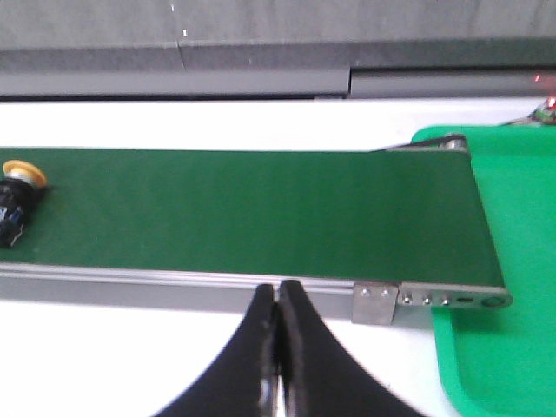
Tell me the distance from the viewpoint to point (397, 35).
514 mm
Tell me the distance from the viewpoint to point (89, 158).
440 mm
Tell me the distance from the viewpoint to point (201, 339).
379 mm
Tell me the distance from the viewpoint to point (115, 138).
562 mm
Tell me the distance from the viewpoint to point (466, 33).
504 mm
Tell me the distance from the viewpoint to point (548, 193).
449 mm
